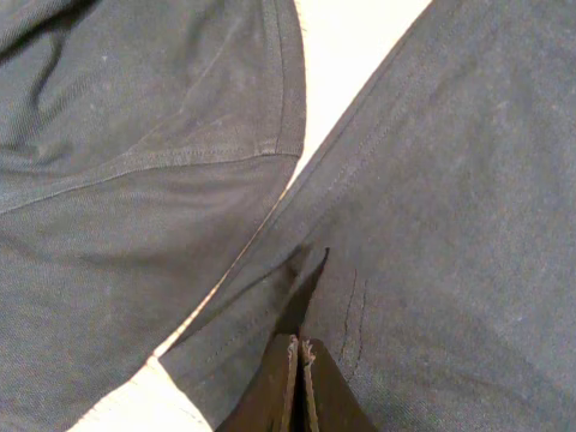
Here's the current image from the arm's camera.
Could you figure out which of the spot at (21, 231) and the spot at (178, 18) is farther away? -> the spot at (178, 18)
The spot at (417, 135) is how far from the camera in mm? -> 203 mm
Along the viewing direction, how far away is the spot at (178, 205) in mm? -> 194 mm
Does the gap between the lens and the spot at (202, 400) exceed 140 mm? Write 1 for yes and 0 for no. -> 1
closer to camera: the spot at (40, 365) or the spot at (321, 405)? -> the spot at (321, 405)
